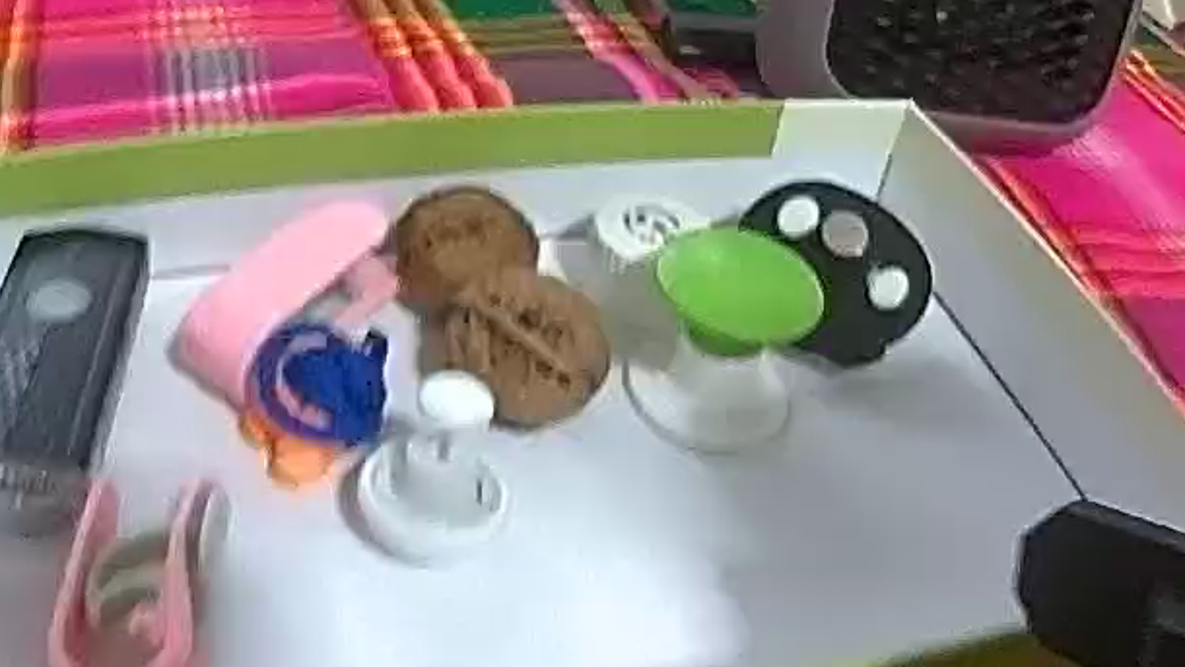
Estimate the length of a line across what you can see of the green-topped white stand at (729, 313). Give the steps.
True size ≈ 4.4 cm
Endpoints: (691, 450), (753, 233)
Size in the image = sqrt((753 - 691)^2 + (450 - 233)^2) = 226 px
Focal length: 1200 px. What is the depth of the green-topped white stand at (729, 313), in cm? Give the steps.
Distance = focal length * true size / size in the image = 1200 * 4.4 / 226 = 23.4 cm
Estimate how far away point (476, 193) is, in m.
0.242
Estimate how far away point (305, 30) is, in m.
0.344
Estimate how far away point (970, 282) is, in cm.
25.7
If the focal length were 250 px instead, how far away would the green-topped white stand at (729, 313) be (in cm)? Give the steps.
Distance = focal length * true size / size in the image = 250 * 4.4 / 226 = 4.9 cm
